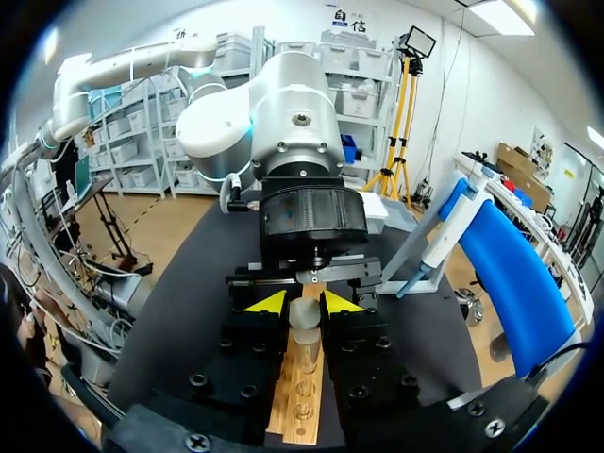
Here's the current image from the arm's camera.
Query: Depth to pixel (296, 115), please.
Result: Pixel (296, 115) sits about 16.2 centimeters away.
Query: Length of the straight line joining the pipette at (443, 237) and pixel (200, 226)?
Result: About 57.6 centimeters apart.
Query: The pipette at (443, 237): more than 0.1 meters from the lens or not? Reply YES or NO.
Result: YES
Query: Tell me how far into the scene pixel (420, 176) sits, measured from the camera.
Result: Roughly 226.0 centimeters from the viewpoint.
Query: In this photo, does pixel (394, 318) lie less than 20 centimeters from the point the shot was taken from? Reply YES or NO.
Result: NO
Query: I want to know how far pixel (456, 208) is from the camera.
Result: Depth: 18.2 centimeters.
